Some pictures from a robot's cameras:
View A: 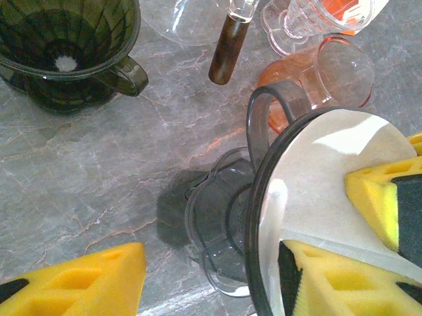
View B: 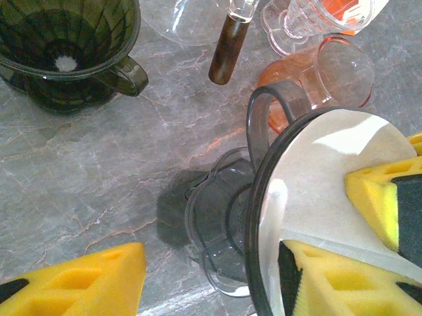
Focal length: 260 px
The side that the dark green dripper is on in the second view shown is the left.
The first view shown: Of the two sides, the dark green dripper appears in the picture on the left.
